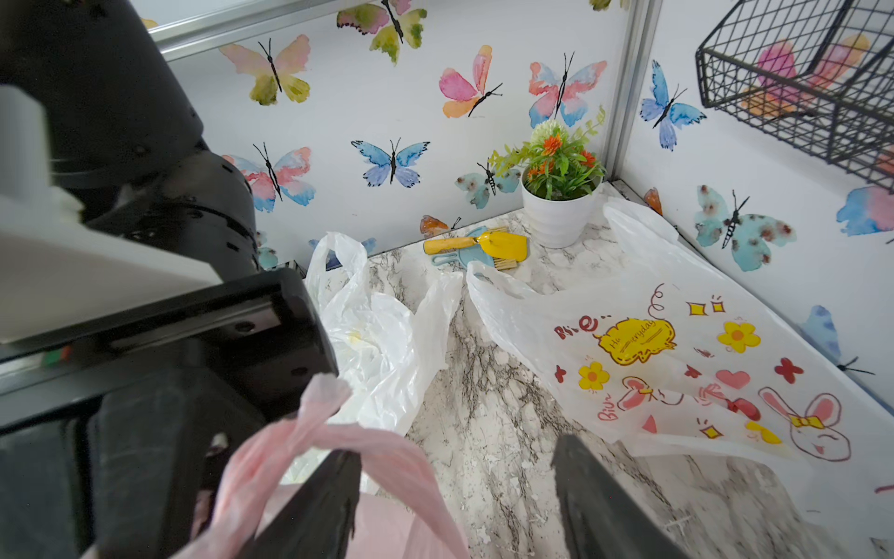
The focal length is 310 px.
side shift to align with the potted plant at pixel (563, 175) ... Right 16.3 cm.
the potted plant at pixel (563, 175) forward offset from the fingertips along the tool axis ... 40.8 cm.
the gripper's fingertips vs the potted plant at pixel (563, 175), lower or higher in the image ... Lower.
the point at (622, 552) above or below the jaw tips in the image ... Below.
